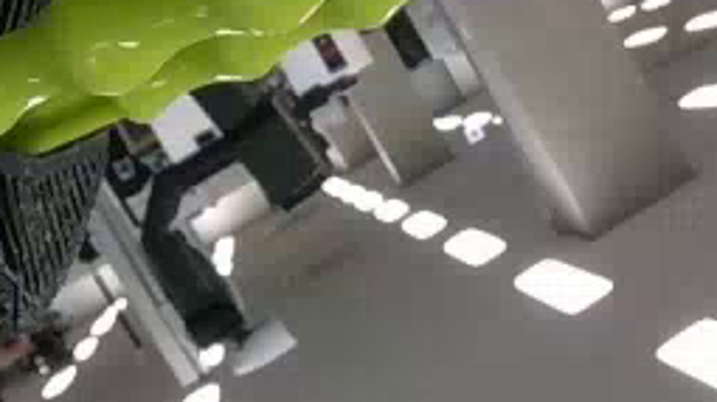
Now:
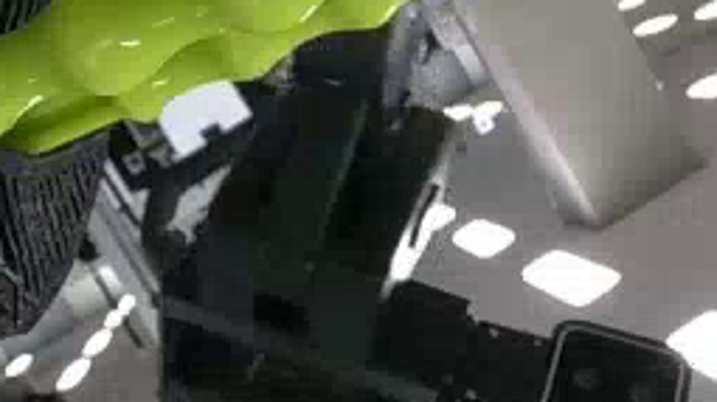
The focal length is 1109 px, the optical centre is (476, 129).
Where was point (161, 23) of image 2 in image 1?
moved
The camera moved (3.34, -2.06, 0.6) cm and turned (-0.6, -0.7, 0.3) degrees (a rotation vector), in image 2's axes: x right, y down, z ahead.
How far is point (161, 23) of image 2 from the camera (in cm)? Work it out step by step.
Match in image 1: it moved, so can't triangulate
Estimated depth: about 12.9 cm
